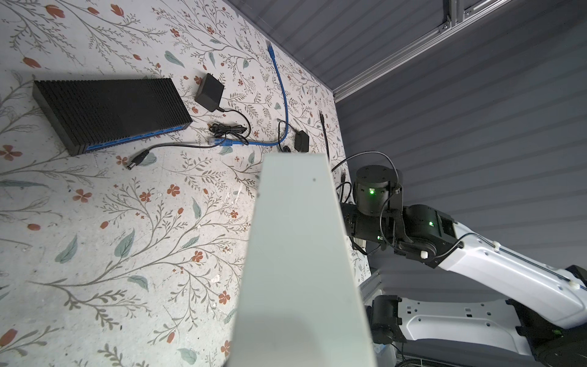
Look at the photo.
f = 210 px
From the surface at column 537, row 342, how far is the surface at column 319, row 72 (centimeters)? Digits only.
86.7
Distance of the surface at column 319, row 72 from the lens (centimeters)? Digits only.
82.5
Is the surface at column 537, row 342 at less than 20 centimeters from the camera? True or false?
false
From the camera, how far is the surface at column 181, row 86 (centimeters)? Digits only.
34.8
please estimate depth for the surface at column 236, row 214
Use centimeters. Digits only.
37.1
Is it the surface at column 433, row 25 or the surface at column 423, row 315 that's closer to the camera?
surface at column 423, row 315
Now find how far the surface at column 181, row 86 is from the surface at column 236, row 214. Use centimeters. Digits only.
22.4
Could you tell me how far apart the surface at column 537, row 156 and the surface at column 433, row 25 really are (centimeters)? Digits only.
49.2
